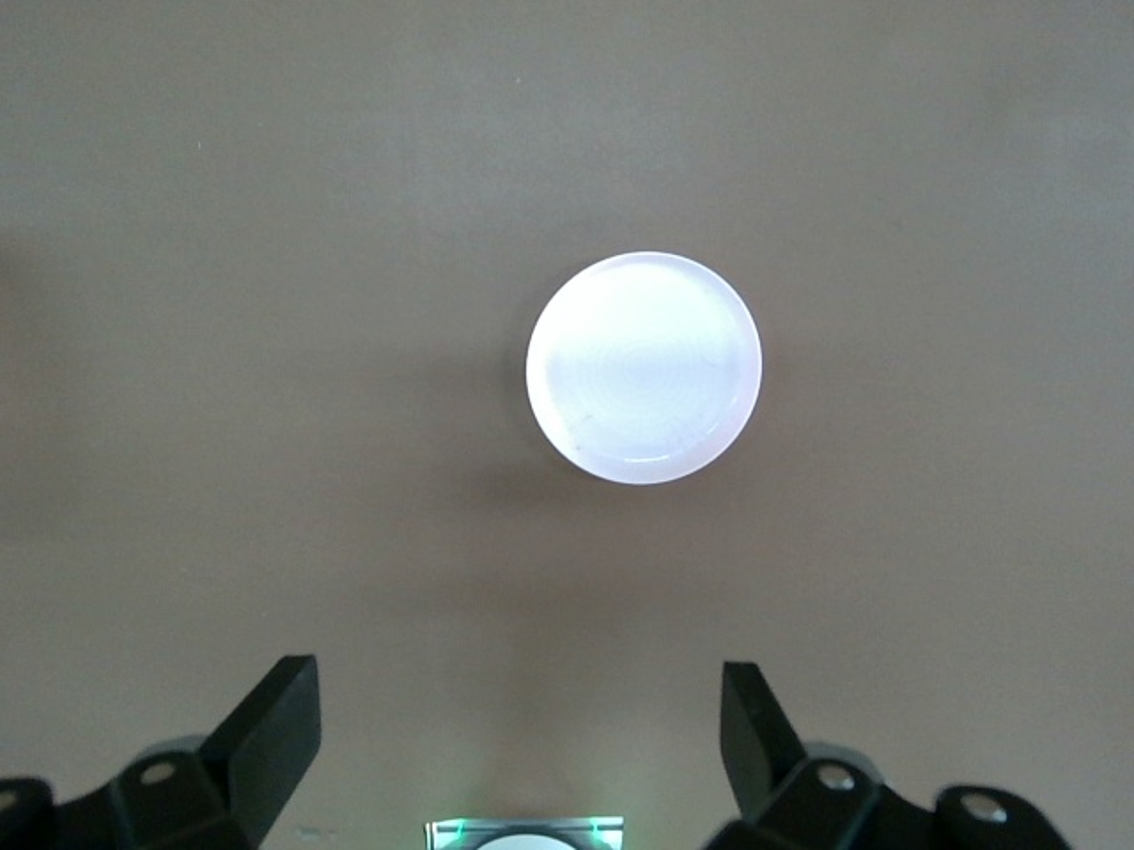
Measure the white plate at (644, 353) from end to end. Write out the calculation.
Real size ≈ 18.4 cm
Opposite edges: (527, 368), (761, 368)
Apparent size = 761 − 527 = 234 px
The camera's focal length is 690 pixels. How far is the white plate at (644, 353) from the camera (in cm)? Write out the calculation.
Distance from the camera = focal length × real size / apparent size = 690 × 18.4 / 234 = 54.3 cm
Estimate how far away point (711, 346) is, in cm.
54.9
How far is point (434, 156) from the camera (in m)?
0.51
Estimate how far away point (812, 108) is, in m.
0.51
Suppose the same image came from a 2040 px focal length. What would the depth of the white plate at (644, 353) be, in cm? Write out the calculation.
Distance from the camera = focal length × real size / apparent size = 2040 × 18.4 / 234 = 160.4 cm
